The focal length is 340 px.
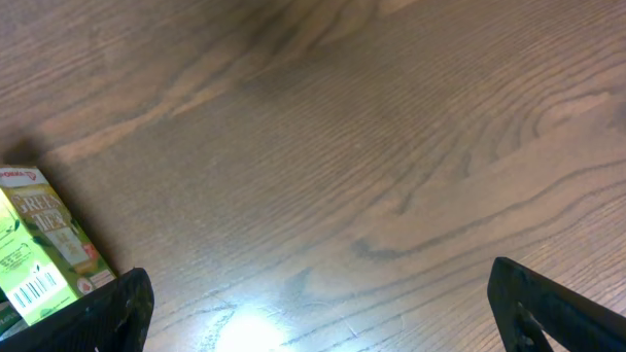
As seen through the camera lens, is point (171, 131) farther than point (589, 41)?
No

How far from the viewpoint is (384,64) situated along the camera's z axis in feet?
1.062

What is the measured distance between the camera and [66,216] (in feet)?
0.910

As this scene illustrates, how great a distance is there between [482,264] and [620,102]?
22.9 cm

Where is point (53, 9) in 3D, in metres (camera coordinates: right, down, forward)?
(-0.234, -0.150, 0.296)

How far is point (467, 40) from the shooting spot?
0.333 metres

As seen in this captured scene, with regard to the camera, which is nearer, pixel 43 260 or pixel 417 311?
pixel 43 260

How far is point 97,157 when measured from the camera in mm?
295

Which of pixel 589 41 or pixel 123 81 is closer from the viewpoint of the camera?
pixel 123 81

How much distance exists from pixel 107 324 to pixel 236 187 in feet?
0.757

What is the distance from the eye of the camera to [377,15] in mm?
325

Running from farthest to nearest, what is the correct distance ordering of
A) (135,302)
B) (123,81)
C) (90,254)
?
(123,81) > (90,254) > (135,302)

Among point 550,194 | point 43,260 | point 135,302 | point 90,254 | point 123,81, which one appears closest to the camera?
point 135,302

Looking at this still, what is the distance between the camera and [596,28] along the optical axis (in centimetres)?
34.8

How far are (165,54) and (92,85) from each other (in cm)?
7.0

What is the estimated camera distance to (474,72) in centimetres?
33.3

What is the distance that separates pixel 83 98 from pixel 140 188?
0.315 ft

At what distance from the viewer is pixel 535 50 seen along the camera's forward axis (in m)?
0.340

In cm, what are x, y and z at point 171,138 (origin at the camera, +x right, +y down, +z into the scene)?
(-12.8, -3.4, 30.1)

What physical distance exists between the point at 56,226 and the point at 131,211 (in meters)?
0.054

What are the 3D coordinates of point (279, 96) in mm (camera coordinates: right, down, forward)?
(-31, -75, 313)

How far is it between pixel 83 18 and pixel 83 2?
0.014 metres

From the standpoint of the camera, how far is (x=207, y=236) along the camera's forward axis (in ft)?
0.988
